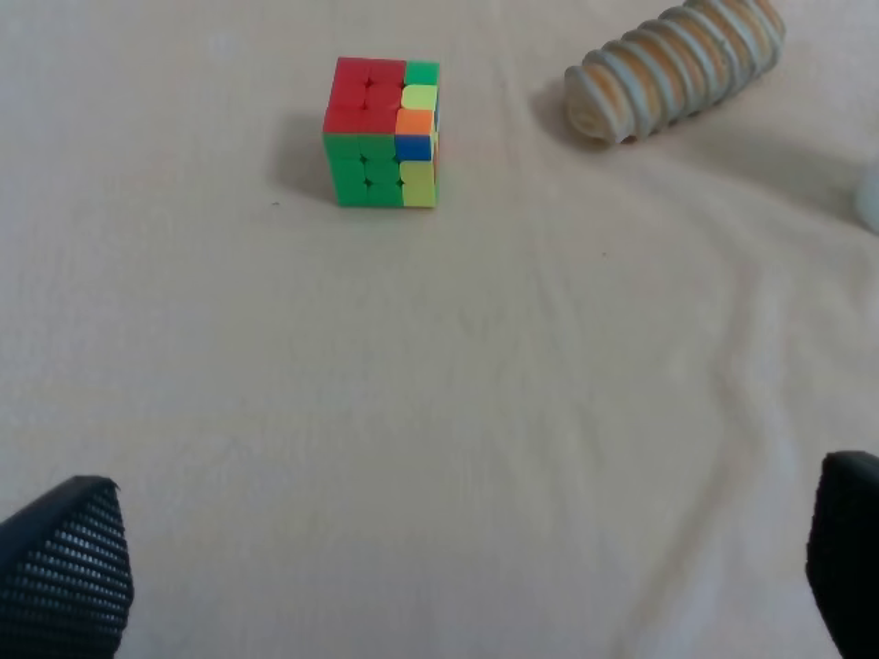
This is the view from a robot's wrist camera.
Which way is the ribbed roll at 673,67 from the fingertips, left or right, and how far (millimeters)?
Right 130 millimeters
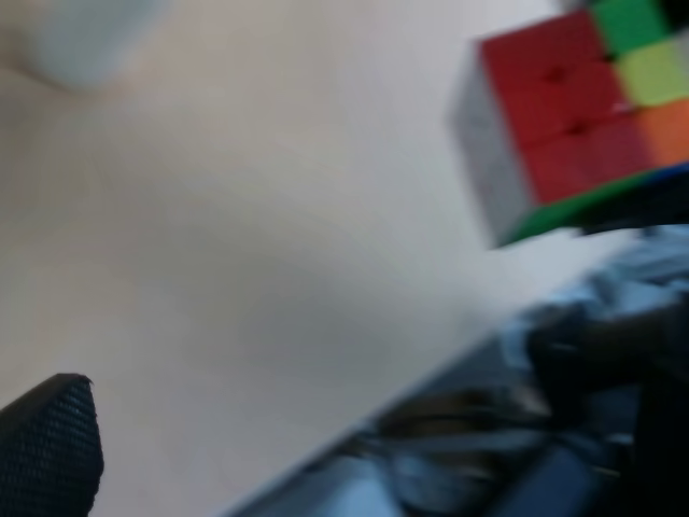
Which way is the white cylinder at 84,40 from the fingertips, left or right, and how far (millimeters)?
Left 141 millimeters
